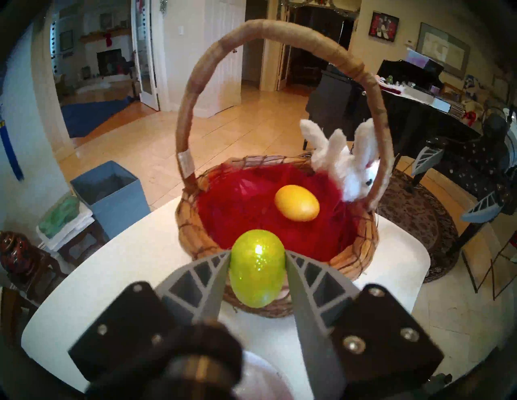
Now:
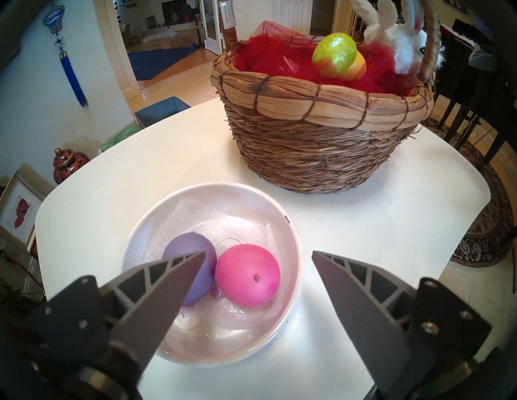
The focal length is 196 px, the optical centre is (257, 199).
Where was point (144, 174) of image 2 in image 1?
hidden
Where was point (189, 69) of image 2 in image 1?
[125, 124]
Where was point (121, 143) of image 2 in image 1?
[77, 272]
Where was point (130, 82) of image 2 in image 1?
[64, 141]
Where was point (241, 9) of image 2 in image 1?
[176, 65]
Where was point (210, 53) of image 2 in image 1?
[146, 107]
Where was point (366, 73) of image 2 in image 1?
[319, 214]
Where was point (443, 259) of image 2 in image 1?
hidden
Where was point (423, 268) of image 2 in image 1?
hidden
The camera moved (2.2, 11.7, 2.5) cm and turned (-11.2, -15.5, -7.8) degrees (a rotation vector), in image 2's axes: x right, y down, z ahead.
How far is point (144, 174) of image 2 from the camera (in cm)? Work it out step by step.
Match in image 1: hidden, so can't triangulate
Estimated depth ≈ 26.0 cm
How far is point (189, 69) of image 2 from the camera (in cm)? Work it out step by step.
Match in image 1: (125, 124)
Lens distortion: too large to triangulate
Estimated depth ≈ 262.3 cm
